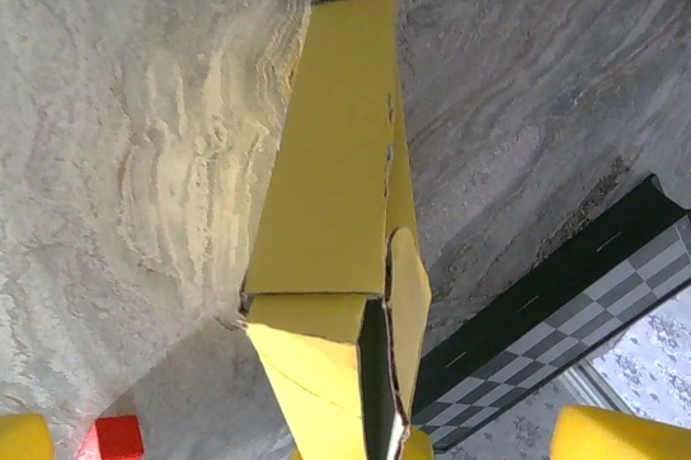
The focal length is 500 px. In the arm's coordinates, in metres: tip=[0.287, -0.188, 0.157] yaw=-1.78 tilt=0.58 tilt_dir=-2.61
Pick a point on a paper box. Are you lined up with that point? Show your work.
Paper box: pixel (337, 294)
Spot straight below the gripper: (250, 329)
Error right in the image ≈ 0.019 m
Error up in the image ≈ 0.007 m
Image right, in the arm's axes = (cos(yaw), sin(yaw)) = (cos(-1.78), sin(-1.78)) = (-0.208, -0.978)
Image up, in the arm's axes = (-sin(yaw), cos(yaw)) = (0.978, -0.208)
Move = error right × image right + error up × image up = 0.019 × (-0.208, -0.978) + 0.007 × (0.978, -0.208) = (0.003, -0.020) m
Goal = tip + move = (0.287, -0.188) + (0.003, -0.020) = (0.290, -0.208) m
Length of the move = √(0.003² + (-0.020)²) = 0.02022 m
Lined up (within 0.02 m)? 0.02022 ≥ 0.02, so no
